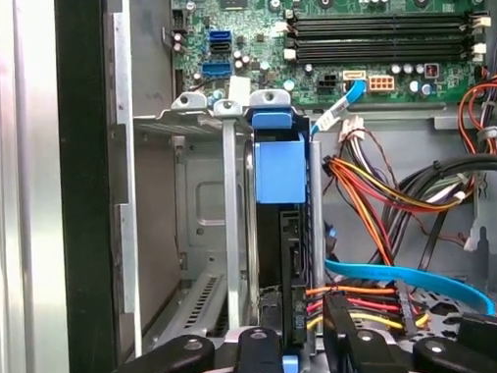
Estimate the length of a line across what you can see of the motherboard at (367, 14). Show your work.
Actual span ≈ 23.7 cm
Endpoints: (173, 14), (480, 14)
Apparent span = 480 − 173 = 307 px
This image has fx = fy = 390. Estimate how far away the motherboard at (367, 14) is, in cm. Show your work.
Depth = focal length × actual span / apparent span = 390 × 23.7 / 307 = 30.1 cm
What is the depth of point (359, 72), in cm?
30.0
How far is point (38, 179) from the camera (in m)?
0.33
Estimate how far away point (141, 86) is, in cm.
24.0
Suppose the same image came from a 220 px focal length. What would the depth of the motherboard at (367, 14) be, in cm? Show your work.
Depth = focal length × actual span / apparent span = 220 × 23.7 / 307 = 17.0 cm
